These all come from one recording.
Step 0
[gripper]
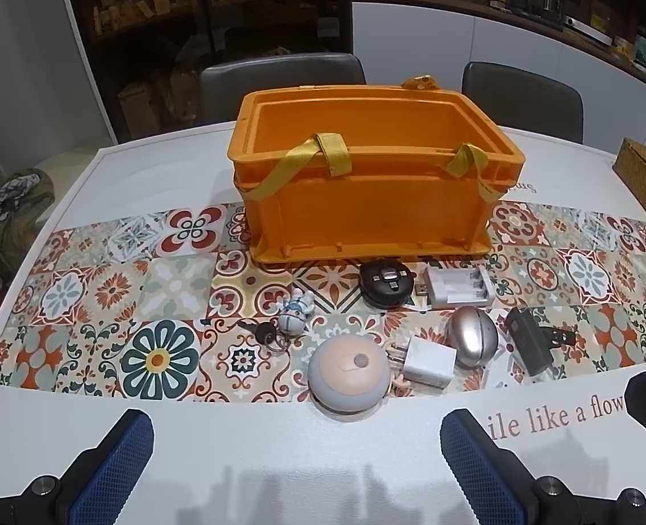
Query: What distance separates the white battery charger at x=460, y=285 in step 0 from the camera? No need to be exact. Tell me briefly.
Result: Approximately 37 centimetres.
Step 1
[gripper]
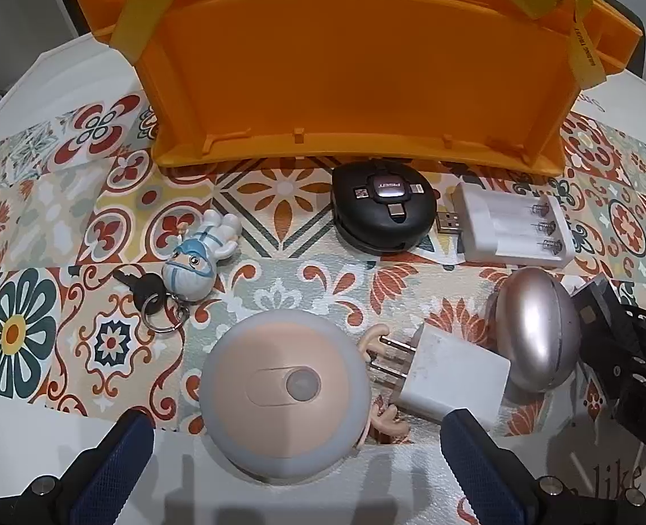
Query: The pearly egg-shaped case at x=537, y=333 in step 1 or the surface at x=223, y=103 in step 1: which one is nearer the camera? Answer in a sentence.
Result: That would be the pearly egg-shaped case at x=537, y=333 in step 1.
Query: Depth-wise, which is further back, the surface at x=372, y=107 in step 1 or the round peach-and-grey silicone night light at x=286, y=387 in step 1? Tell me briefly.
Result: Probably the surface at x=372, y=107 in step 1.
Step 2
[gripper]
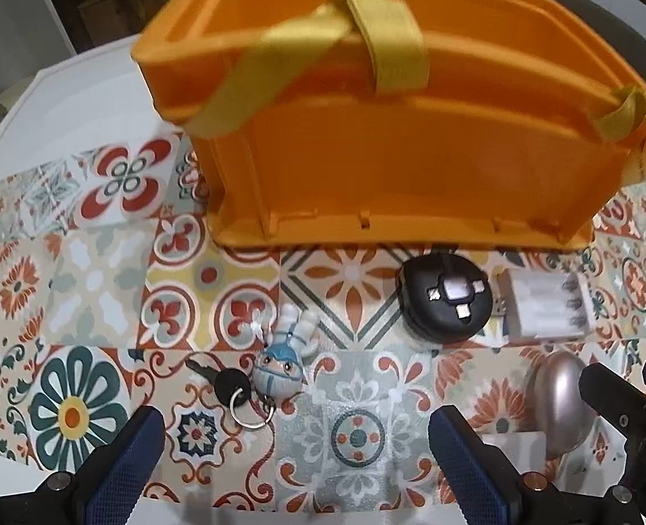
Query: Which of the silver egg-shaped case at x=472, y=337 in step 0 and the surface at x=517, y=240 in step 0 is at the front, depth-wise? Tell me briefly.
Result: The silver egg-shaped case at x=472, y=337 in step 0.
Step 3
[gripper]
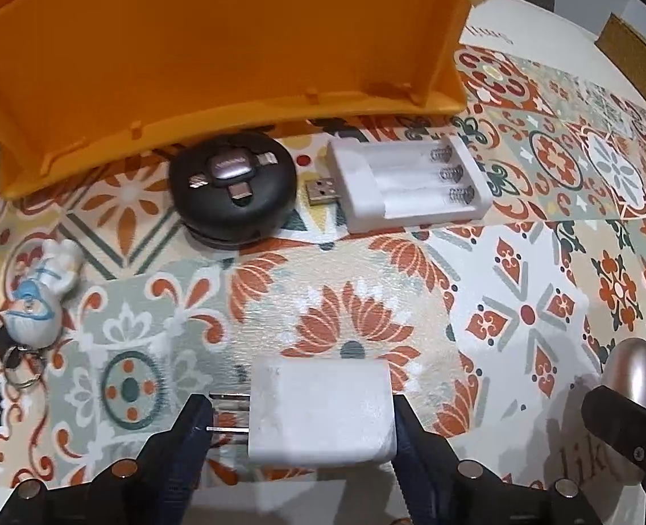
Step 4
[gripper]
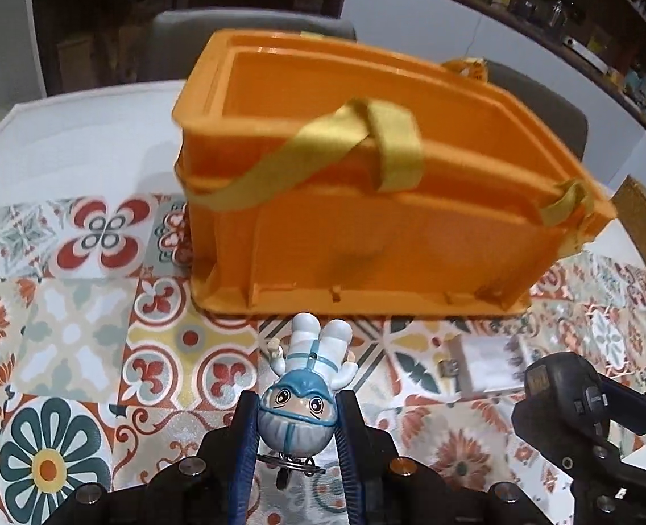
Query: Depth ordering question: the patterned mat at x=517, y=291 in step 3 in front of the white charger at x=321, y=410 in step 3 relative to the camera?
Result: no
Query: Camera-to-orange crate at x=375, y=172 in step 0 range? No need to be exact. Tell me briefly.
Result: Depth: 32 centimetres.
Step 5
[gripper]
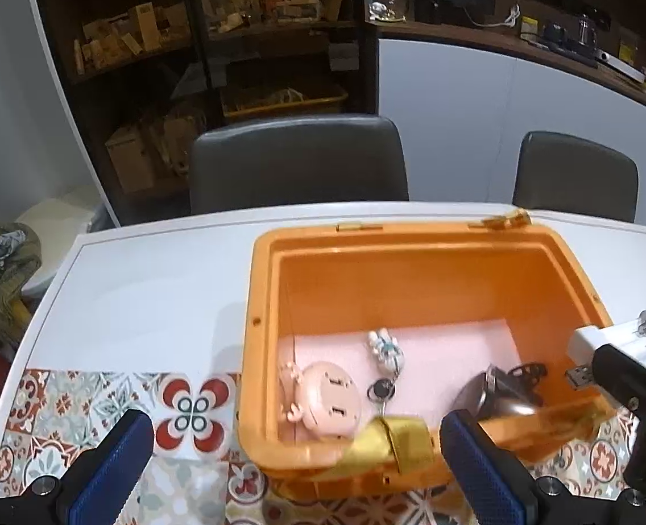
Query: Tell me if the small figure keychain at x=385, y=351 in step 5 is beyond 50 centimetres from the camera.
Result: no
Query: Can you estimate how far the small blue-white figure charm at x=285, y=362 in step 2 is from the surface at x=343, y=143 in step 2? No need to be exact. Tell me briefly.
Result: approx 11 centimetres
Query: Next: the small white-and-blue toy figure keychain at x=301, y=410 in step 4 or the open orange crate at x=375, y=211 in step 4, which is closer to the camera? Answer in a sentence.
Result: The small white-and-blue toy figure keychain is nearer the lens.
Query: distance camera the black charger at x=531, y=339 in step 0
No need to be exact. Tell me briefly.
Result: 30 centimetres, roughly.
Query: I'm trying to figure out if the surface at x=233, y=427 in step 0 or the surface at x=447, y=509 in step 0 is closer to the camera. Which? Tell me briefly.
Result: The nearer one is the surface at x=447, y=509 in step 0.
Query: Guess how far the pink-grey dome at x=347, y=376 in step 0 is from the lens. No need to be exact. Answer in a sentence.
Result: The pink-grey dome at x=347, y=376 in step 0 sits about 27 centimetres away.
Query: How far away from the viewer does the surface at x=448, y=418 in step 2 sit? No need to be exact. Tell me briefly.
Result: Approximately 10 centimetres.
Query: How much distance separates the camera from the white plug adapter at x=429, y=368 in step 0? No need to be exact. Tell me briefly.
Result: Somewhere near 29 centimetres.
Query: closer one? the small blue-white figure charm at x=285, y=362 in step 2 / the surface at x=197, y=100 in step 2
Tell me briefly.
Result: The surface at x=197, y=100 in step 2, it seems.
